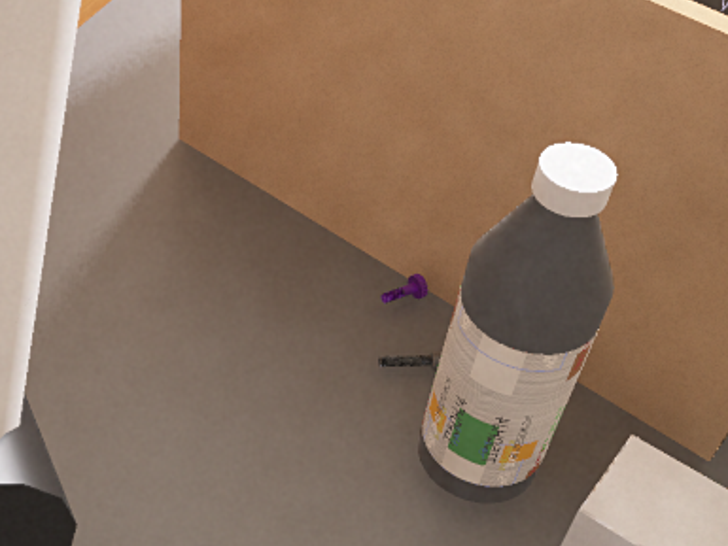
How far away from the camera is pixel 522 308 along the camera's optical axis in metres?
0.460

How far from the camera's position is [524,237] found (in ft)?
1.492

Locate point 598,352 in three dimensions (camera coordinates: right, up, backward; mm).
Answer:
(123, -43, -598)

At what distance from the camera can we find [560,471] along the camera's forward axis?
0.572m

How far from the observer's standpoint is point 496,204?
588 millimetres

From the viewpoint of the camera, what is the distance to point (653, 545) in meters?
0.498

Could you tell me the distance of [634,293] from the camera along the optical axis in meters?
0.563

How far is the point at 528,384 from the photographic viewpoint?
19.17 inches

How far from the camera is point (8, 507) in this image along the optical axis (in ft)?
1.042

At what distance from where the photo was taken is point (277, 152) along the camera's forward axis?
2.206 ft

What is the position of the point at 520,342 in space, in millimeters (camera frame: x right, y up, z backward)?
(65, -30, -470)

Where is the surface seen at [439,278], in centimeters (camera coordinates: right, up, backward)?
(4.3, -0.4, -64.3)
